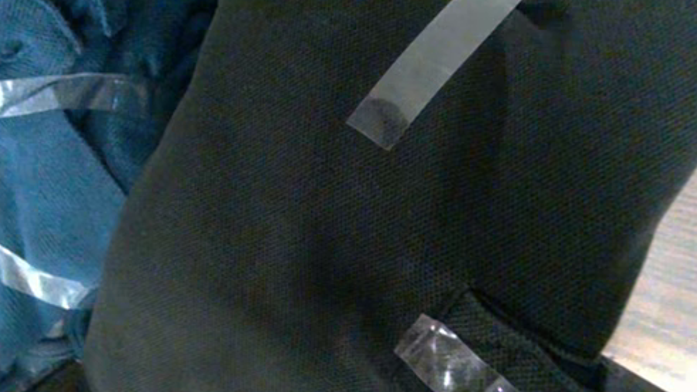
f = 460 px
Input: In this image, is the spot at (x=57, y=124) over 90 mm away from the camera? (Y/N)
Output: Y.
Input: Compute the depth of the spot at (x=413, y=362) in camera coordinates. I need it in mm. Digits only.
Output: 93
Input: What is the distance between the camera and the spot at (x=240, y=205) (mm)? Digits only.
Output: 109
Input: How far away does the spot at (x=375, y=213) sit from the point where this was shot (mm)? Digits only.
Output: 102
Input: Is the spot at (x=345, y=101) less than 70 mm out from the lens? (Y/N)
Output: N.
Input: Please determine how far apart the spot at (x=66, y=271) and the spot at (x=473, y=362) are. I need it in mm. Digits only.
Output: 136
